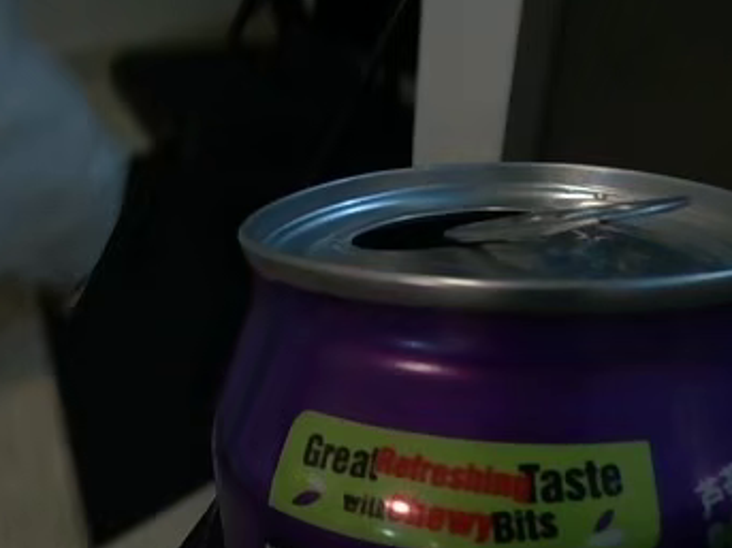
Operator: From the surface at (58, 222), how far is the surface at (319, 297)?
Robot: 23.5 cm
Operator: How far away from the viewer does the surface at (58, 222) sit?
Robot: 27.6 cm
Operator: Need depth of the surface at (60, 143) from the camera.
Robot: 26.9 cm
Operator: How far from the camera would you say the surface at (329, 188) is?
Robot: 9.0 cm
